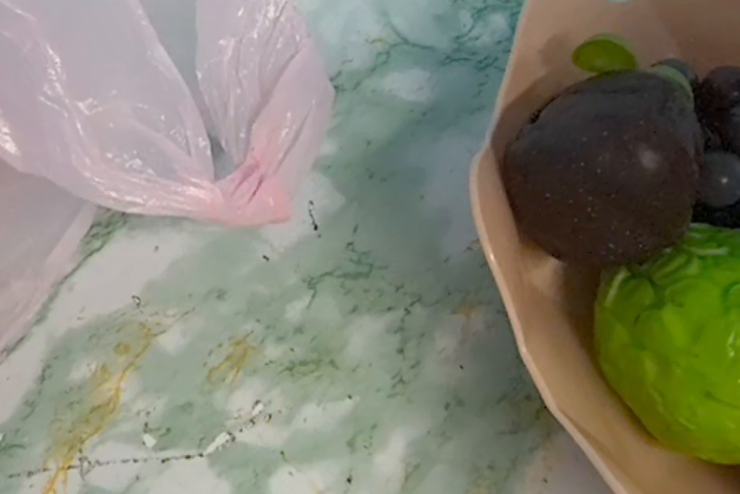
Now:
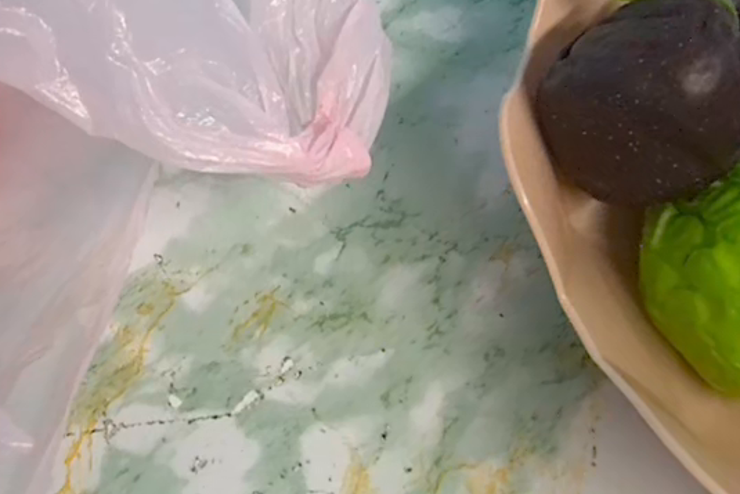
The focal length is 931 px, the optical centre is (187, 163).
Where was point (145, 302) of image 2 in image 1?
[123, 343]
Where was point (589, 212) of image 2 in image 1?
[549, 270]
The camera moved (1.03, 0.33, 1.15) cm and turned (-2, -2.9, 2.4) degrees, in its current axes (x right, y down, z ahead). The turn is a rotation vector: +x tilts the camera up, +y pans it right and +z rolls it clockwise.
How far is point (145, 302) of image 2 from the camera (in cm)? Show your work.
Same point in image 1: (123, 343)
Lens distortion: small, but non-square pixels can throw off triangulation
Depth by eye ≈ 30.1 cm
